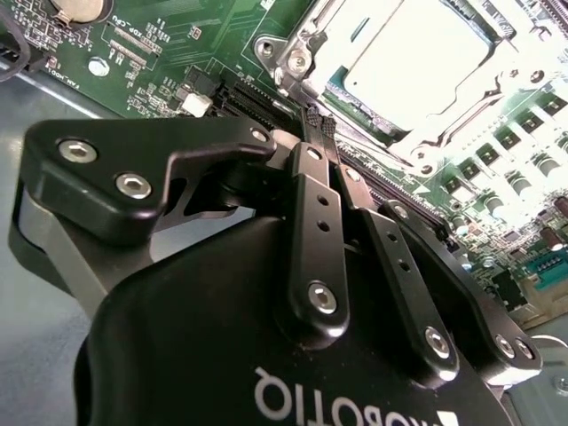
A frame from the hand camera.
farther-by point (524, 26) vs point (287, 327)	60 mm
nearer item, point (532, 184) vs point (261, 157)	point (261, 157)
estimated depth of point (552, 358)	179 mm
depth of point (190, 294)	66 mm
